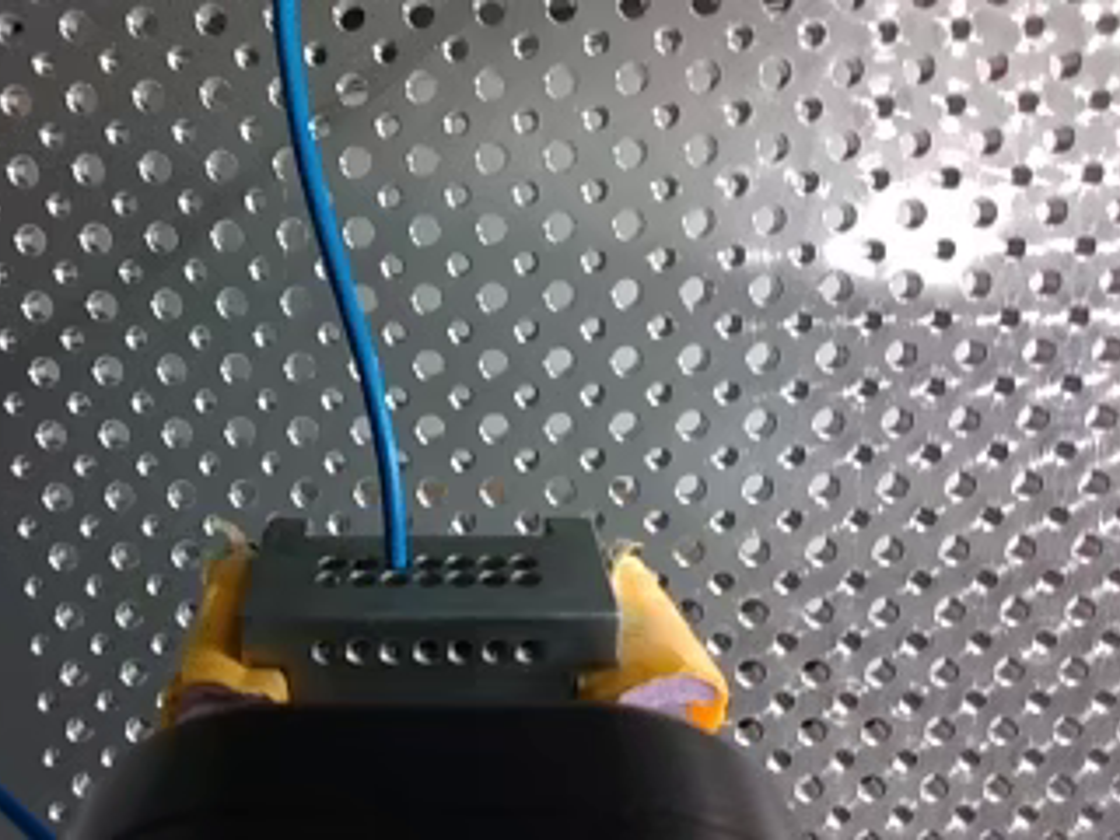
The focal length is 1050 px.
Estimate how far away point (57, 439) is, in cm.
33.6
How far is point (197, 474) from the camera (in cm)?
33.4
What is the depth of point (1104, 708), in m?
0.337
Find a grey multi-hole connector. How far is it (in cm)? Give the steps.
Location: (470, 628)
Opposite edges: (243, 610), (614, 610)
Apparent size = 614 − 243 = 371 px
Real size ≈ 4.1 cm
Distance = focal length × real size ÷ apparent size = 1050 × 4.1 ÷ 371 = 11.6 cm
